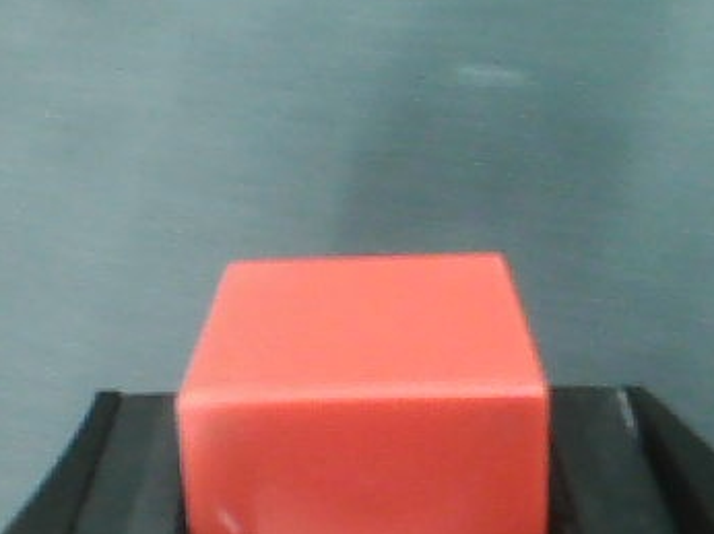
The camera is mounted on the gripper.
Query: Point 574,359 is how far from the camera (inches)?
Result: 8.9 inches
Query: Which object has the greater depth, point 609,23 or the magnetic block @ 364,444?
Result: point 609,23
Query: I'd like the distance from the camera to point 700,322. Give it in inches.
Result: 8.8 inches
